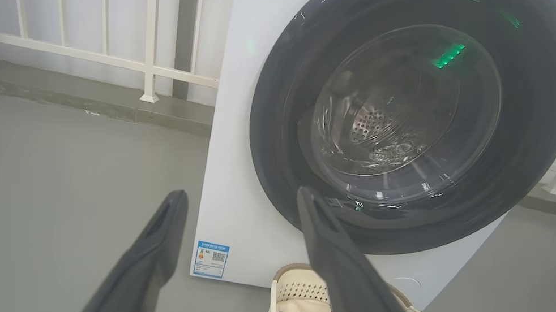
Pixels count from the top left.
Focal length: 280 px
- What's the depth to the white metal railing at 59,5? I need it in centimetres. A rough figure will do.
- 91 cm
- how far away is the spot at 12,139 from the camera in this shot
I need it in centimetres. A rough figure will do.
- 83 cm
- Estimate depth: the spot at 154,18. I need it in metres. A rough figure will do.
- 0.95 m
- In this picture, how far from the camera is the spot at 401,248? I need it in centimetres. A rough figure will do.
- 52 cm
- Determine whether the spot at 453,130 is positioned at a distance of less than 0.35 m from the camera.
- No
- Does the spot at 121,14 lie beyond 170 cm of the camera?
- No
